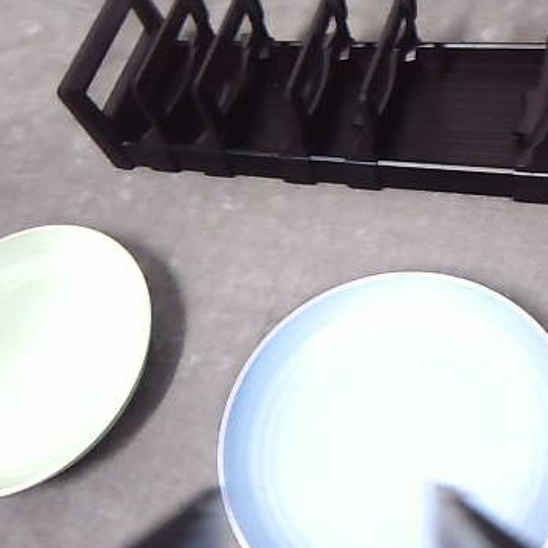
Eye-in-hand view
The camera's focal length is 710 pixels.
Operator: tcp to the blue plate at (402, 444) along the approach axis, how far
(in millimetres) Leave out the unit.
Robot: 246
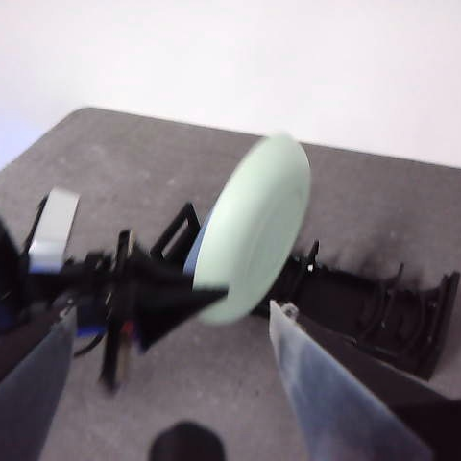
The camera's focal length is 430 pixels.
Operator: tcp to the green plate at (254, 226) along the approach axis, how far
(in millimetres) Leave out the unit.
Robot: 239
